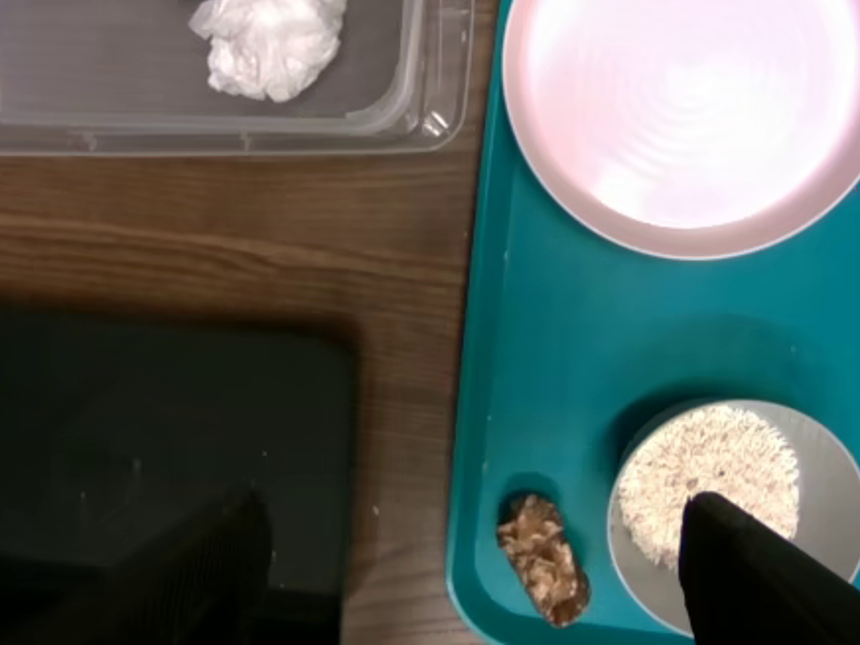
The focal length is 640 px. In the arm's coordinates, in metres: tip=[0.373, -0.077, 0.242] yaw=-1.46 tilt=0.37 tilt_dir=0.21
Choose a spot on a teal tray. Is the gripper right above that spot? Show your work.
Teal tray: pixel (837, 326)
Going straight down, the gripper lands at: (492, 316)
Offset right in the picture ≈ 0.179 m
Offset up in the picture ≈ -0.002 m
Picture right, in the arm's axes = (cos(yaw), sin(yaw)) = (cos(-1.46), sin(-1.46)) = (0.111, -0.994)
Picture up, in the arm's axes = (-sin(yaw), cos(yaw)) = (0.994, 0.111)
Move = offset right × picture right + offset up × picture up = 0.179 × (0.111, -0.994) + (-0.002) × (0.994, 0.111) = (0.018, -0.178) m
Target = tip + move = (0.373, -0.077) + (0.018, -0.178) = (0.391, -0.255) m
Length of the move = √(0.018² + (-0.178)²) = 0.179 m
Lined up (within 0.02 m)? 0.179 ≥ 0.02, so no
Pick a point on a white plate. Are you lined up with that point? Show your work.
White plate: pixel (705, 46)
Going straight down, the gripper lands at: (492, 316)
Offset right in the picture ≈ 0.104 m
Offset up in the picture ≈ 0.137 m
Picture right, in the arm's axes = (cos(yaw), sin(yaw)) = (cos(-1.46), sin(-1.46)) = (0.111, -0.994)
Picture up, in the arm's axes = (-sin(yaw), cos(yaw)) = (0.994, 0.111)
Move = offset right × picture right + offset up × picture up = 0.104 × (0.111, -0.994) + 0.137 × (0.994, 0.111) = (0.148, -0.088) m
Target = tip + move = (0.373, -0.077) + (0.148, -0.088) = (0.521, -0.165) m
Length of the move = √(0.148² + (-0.088)²) = 0.172 m
Lined up (within 0.02 m)? 0.172 ≥ 0.02, so no
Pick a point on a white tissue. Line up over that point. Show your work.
White tissue: pixel (271, 14)
Going straight down, the gripper lands at: (492, 316)
Offset right in the picture ≈ -0.103 m
Offset up in the picture ≈ 0.141 m
Picture right, in the arm's axes = (cos(yaw), sin(yaw)) = (cos(-1.46), sin(-1.46)) = (0.111, -0.994)
Picture up, in the arm's axes = (-sin(yaw), cos(yaw)) = (0.994, 0.111)
Move = offset right × picture right + offset up × picture up = -0.103 × (0.111, -0.994) + 0.141 × (0.994, 0.111) = (0.129, 0.118) m
Target = tip + move = (0.373, -0.077) + (0.129, 0.118) = (0.502, 0.041) m
Length of the move = √(0.129² + 0.118²) = 0.175 m
Lined up already (within 0.02 m)? 0.175 ≥ 0.02, so no
